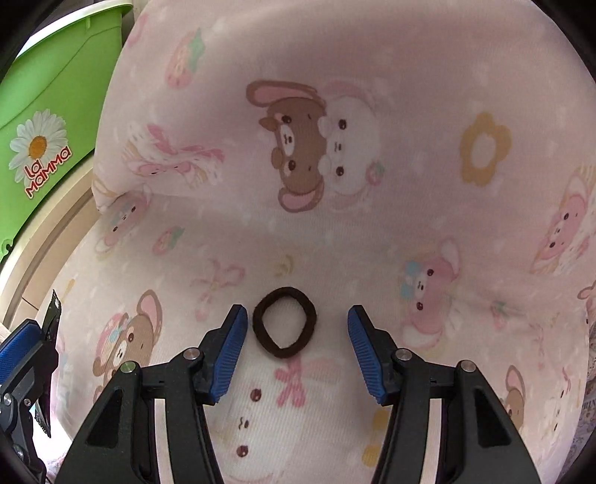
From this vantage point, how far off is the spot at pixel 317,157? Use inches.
It's about 4.5 in away.
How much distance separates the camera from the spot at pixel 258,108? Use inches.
3.4 in, roughly.
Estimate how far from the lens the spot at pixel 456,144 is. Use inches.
Roughly 2.9 in.
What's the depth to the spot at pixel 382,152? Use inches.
Approximately 3.7 in.
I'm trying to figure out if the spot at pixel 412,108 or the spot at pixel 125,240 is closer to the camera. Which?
The spot at pixel 412,108.
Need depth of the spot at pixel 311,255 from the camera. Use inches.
Maybe 6.0 in.
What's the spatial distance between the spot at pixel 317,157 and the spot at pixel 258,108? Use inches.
approx 1.6 in
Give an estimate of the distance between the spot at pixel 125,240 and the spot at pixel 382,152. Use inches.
8.2 in
